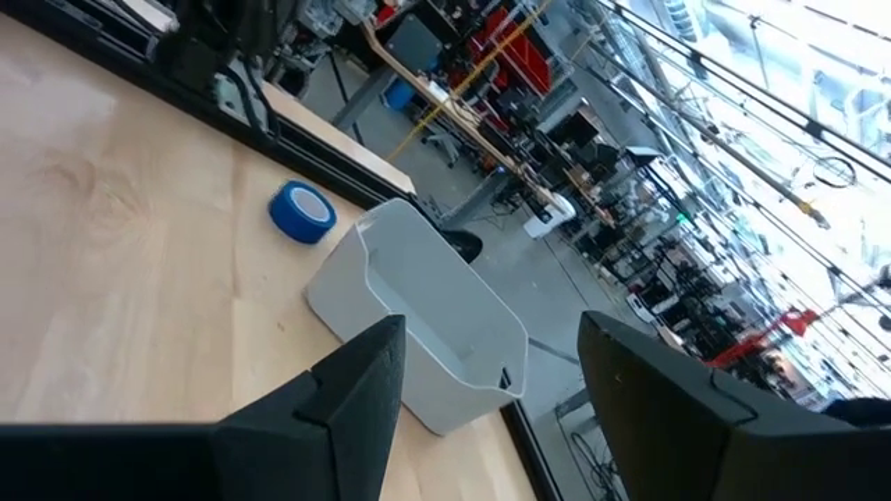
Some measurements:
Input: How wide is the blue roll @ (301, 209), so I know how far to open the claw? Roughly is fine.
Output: Best guess: 2 in.
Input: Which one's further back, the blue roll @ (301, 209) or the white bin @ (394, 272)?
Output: The white bin is further away.
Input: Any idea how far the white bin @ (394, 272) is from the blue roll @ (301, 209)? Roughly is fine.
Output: Roughly 5 in.
